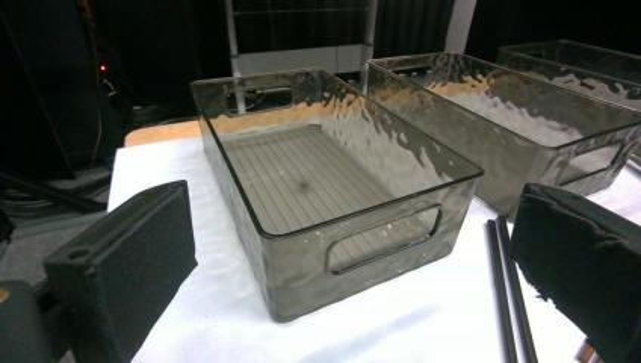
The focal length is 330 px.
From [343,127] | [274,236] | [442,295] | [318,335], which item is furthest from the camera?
[343,127]

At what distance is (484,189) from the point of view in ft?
1.010

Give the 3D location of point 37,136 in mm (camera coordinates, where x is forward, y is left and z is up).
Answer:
(1120, 977, 156)

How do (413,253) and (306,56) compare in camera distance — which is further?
(306,56)

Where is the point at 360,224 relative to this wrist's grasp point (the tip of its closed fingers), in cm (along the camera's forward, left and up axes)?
(7.1, -1.3, -1.6)

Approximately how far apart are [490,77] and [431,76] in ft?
0.282

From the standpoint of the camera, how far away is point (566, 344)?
0.655 ft

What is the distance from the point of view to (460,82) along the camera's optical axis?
487 mm

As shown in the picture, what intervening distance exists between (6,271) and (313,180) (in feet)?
3.923

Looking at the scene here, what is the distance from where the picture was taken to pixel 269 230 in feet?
0.898

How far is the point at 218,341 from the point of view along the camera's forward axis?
0.650 ft

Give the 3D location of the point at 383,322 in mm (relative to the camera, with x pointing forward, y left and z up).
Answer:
(210, -40, -90)

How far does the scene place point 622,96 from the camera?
0.383m

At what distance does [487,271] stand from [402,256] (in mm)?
73

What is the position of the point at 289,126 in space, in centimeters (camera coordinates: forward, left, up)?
(42.7, 4.0, 7.2)

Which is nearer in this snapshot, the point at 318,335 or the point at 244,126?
the point at 318,335

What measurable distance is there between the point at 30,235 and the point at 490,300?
4.709 ft

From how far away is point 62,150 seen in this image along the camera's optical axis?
1174mm

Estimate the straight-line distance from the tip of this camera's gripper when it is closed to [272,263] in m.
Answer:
0.080

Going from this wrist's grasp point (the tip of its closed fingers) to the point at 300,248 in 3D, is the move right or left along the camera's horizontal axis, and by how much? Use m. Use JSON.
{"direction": "left", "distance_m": 0.021}

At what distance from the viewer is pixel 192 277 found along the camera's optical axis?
0.236 meters

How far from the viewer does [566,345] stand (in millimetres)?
199

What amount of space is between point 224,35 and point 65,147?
0.859 meters

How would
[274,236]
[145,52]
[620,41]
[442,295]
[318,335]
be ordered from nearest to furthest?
[274,236]
[318,335]
[442,295]
[620,41]
[145,52]

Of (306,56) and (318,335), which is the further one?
(306,56)

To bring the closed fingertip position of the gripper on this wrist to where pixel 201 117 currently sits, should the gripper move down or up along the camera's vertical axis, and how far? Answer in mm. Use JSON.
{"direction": "up", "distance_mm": 66}

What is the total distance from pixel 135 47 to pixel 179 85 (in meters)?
0.255
